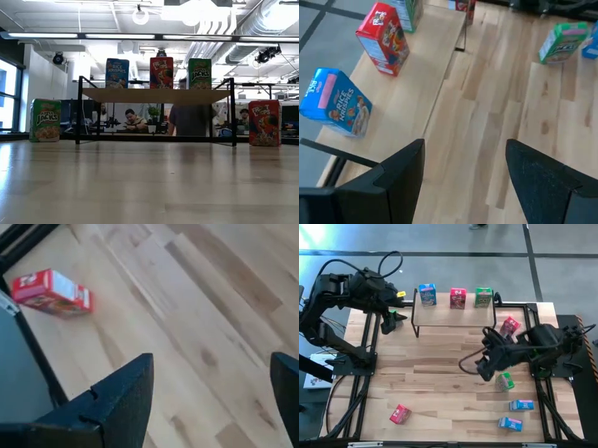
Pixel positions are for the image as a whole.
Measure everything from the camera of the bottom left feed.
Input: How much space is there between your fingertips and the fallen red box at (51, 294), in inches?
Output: 16.3 inches
